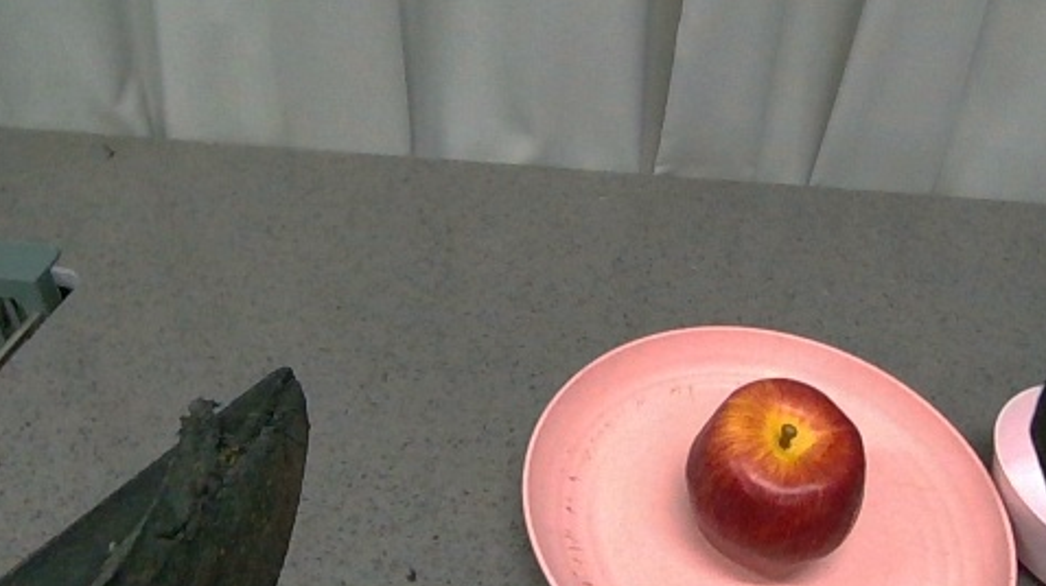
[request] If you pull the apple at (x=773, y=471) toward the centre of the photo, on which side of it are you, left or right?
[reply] left
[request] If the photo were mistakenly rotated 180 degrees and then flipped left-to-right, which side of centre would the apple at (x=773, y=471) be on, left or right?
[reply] right
